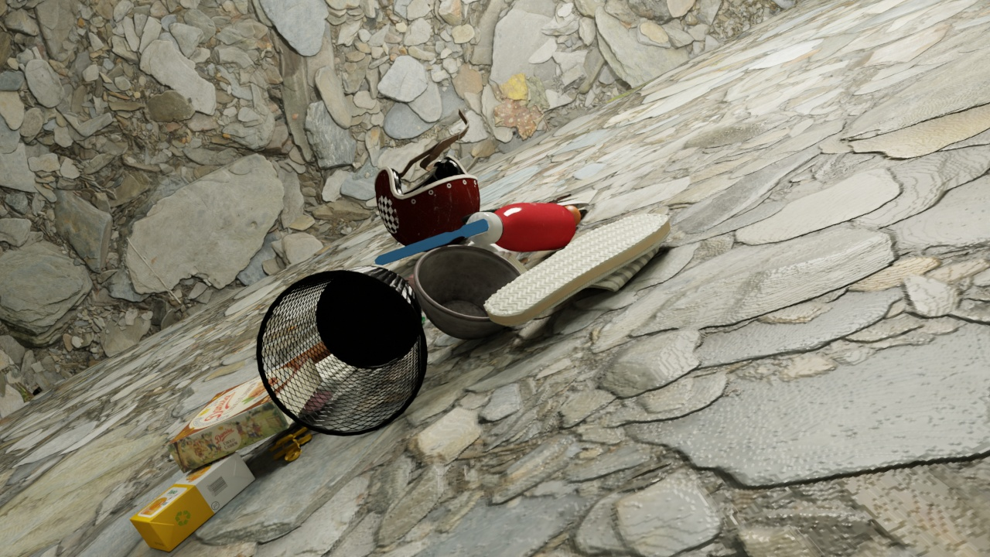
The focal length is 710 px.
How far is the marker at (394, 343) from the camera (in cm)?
104.7
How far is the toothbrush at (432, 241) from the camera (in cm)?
93.5
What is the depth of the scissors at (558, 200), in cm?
115.6
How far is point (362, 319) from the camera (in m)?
1.032
